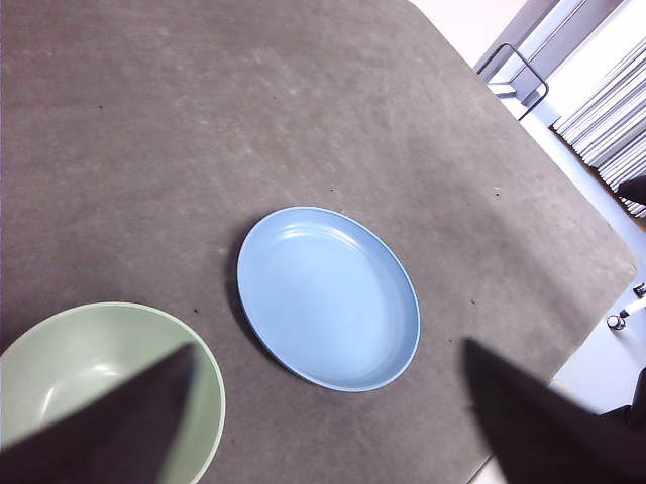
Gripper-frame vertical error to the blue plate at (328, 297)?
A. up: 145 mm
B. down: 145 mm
B.
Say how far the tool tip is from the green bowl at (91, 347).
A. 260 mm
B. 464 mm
A.
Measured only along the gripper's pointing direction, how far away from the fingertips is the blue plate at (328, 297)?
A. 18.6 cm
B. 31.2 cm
B.
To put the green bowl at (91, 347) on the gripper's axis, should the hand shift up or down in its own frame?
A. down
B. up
A.
